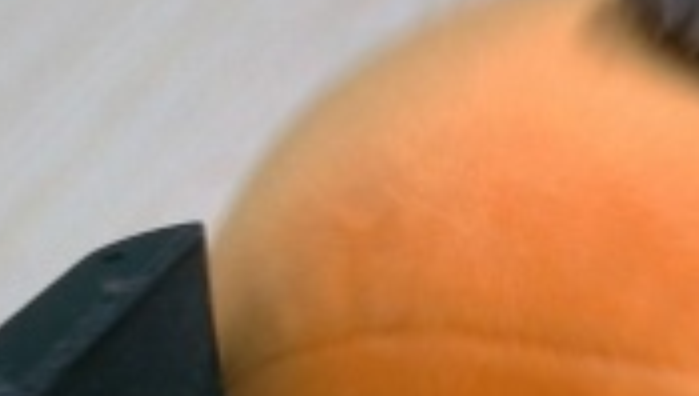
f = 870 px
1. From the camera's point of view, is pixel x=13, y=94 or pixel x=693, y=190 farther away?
Pixel x=13, y=94
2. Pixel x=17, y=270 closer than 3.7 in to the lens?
No
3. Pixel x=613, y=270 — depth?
About 3.8 in
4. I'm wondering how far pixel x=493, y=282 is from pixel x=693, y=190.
About 1.2 in
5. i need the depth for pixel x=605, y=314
About 3.8 in
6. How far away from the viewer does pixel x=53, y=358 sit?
About 2.8 in
